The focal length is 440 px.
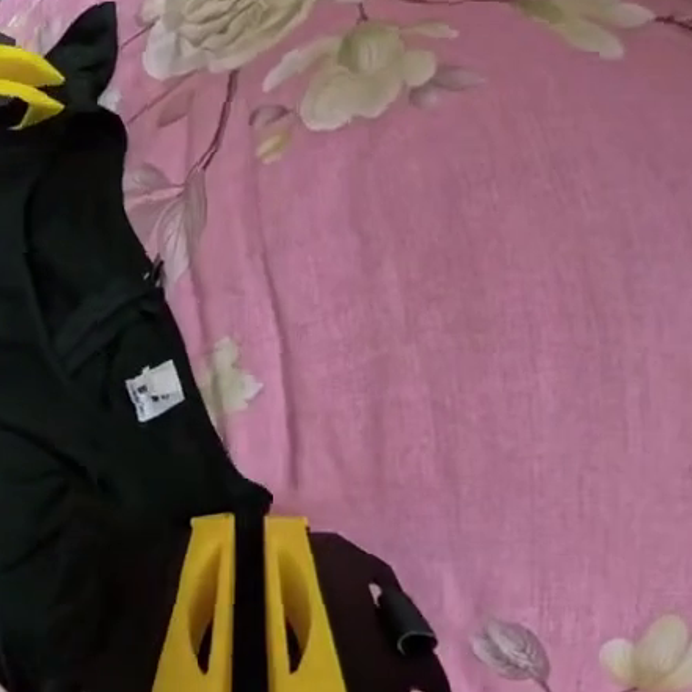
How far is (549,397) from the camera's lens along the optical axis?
134 millimetres

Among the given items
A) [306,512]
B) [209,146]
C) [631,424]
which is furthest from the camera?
[209,146]

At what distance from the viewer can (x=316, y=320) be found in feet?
0.558

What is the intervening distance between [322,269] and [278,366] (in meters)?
0.041

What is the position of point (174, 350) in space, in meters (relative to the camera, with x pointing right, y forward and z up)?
(-0.076, 0.192, 0.001)

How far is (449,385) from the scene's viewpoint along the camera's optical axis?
0.147 metres

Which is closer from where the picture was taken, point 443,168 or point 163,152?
point 443,168

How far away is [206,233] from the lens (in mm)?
198

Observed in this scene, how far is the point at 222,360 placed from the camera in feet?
0.602

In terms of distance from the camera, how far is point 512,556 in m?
0.128

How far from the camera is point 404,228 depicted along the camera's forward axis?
0.162 m

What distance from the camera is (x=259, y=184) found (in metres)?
0.191

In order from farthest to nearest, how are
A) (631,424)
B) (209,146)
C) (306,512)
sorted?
1. (209,146)
2. (306,512)
3. (631,424)

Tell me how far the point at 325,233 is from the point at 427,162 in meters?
0.046

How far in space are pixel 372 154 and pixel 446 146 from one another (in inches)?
1.08

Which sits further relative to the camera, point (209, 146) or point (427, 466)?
point (209, 146)

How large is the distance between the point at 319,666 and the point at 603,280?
13.6cm

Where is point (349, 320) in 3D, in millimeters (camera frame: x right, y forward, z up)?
(1, 164, 9)

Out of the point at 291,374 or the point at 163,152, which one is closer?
the point at 291,374

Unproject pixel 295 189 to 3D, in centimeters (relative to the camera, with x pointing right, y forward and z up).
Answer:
(-1.8, 18.3, 6.5)

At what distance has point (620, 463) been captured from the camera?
12.3cm

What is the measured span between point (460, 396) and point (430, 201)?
0.224 ft

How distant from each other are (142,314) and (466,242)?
0.144 metres
